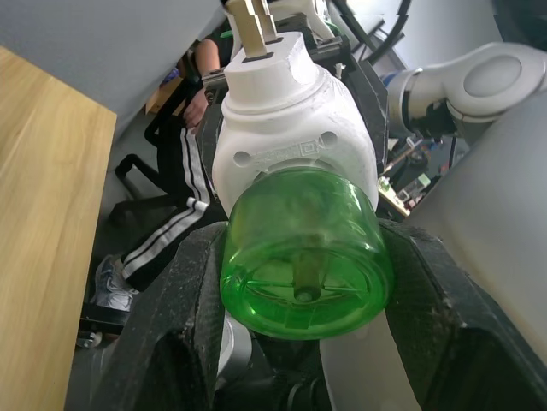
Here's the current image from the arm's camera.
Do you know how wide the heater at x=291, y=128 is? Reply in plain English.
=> 2.0 inches
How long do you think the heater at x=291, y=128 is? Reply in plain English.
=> I'd guess 3.7 inches.
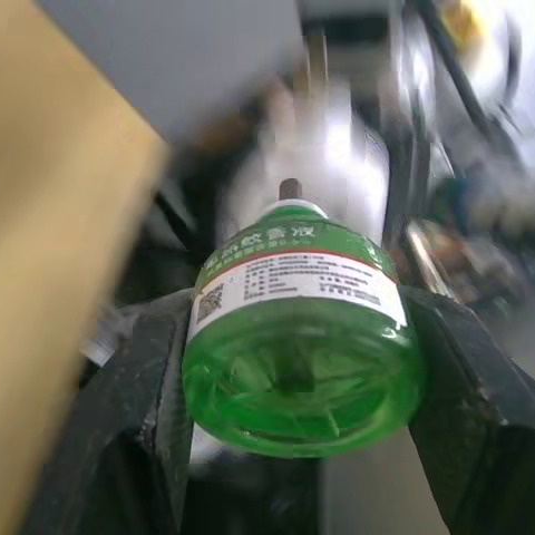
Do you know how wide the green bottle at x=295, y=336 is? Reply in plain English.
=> 1.8 inches
